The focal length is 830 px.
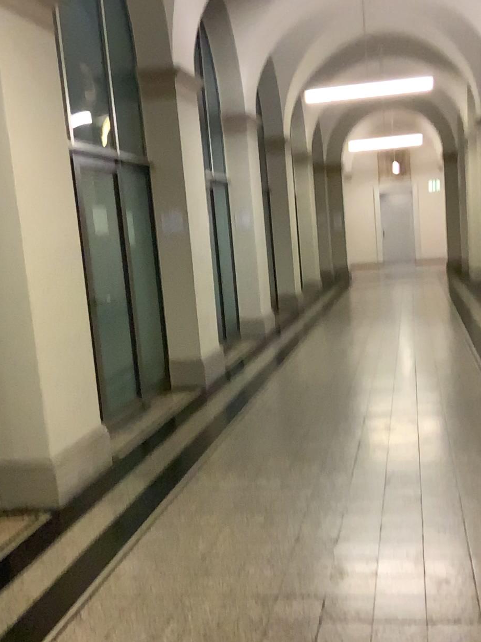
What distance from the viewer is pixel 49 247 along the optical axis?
16.4 ft

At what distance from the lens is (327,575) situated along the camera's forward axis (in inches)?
138

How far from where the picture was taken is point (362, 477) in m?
4.72

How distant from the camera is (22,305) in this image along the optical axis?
476 centimetres

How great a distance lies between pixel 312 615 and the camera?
10.4ft

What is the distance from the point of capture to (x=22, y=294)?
15.6ft

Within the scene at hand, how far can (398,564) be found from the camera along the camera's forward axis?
3556mm

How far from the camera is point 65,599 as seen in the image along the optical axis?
3521 millimetres

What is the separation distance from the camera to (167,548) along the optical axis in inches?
156
